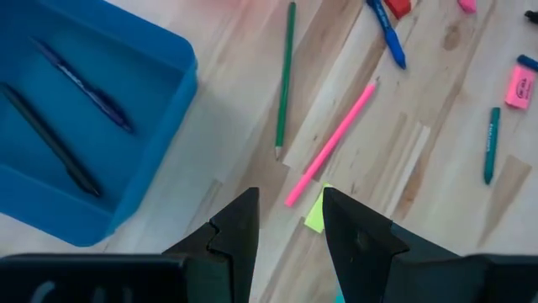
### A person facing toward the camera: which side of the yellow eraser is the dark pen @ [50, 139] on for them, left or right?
Right

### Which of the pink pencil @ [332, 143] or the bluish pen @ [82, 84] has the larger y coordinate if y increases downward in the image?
The pink pencil

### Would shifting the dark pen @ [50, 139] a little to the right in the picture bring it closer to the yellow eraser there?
Yes

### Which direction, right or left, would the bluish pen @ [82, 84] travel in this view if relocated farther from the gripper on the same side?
Left

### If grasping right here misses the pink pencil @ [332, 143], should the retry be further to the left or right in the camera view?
Right

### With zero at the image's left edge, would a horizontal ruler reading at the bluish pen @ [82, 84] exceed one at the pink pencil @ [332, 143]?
No

